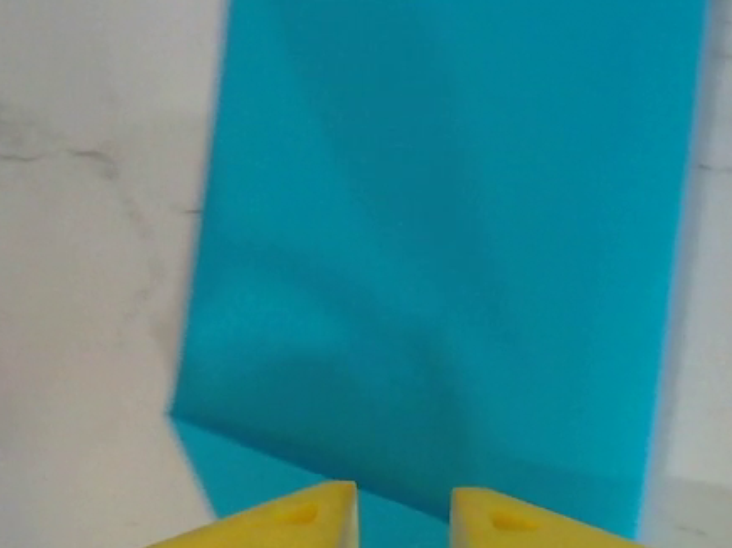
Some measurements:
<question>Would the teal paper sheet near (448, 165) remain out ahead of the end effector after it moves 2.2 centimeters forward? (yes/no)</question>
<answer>yes</answer>
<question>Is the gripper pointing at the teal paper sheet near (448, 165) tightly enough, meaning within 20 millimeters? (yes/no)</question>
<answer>no</answer>
